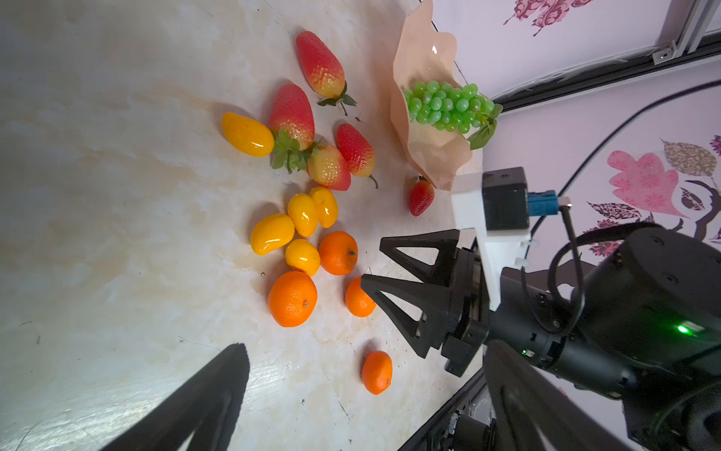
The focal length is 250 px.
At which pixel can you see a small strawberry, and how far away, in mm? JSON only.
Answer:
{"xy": [421, 197], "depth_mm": 392}

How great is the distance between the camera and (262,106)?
21.6cm

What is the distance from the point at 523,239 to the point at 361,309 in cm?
17.1

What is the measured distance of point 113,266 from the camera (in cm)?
14.3

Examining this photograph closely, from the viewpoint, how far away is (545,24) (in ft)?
1.907

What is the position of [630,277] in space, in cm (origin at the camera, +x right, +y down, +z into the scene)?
(14.9, 3.2, 13.9)

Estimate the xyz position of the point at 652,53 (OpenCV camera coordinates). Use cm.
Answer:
(71.0, -37.3, 61.4)

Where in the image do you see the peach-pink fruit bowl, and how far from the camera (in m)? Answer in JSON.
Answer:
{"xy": [423, 59], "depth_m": 0.410}

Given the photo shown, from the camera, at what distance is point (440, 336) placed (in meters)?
0.189

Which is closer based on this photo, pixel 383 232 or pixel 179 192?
pixel 179 192

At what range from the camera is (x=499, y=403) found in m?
0.085

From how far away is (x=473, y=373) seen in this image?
0.623 m

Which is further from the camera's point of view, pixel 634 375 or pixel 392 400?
pixel 392 400

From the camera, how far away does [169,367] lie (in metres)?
0.161

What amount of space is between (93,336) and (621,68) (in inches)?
41.72

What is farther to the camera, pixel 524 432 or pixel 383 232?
pixel 383 232

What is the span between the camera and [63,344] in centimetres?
12.8

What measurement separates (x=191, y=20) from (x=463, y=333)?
283 mm

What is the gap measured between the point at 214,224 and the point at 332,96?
16.0 cm
